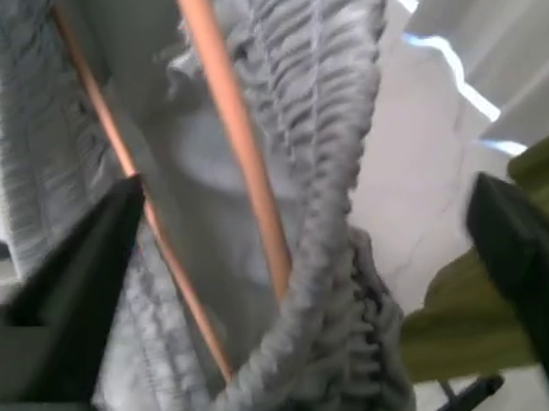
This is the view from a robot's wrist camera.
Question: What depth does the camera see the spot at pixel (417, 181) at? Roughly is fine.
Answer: I'd estimate 49 inches.

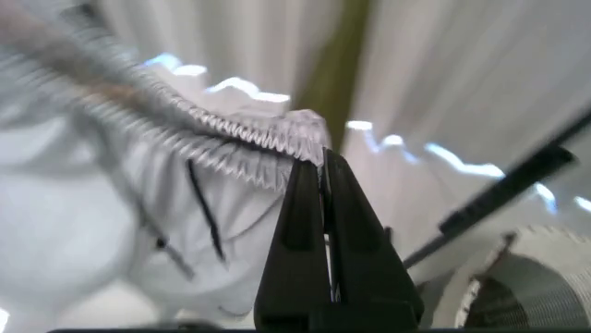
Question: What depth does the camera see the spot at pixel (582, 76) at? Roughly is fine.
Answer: I'd estimate 34 inches.

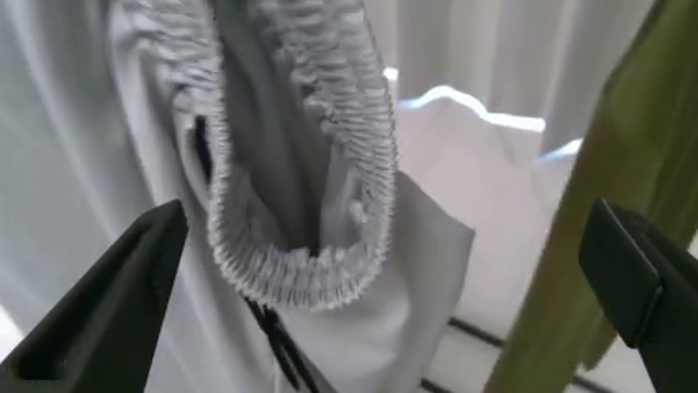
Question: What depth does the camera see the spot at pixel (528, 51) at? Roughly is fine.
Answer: I'd estimate 49 inches.

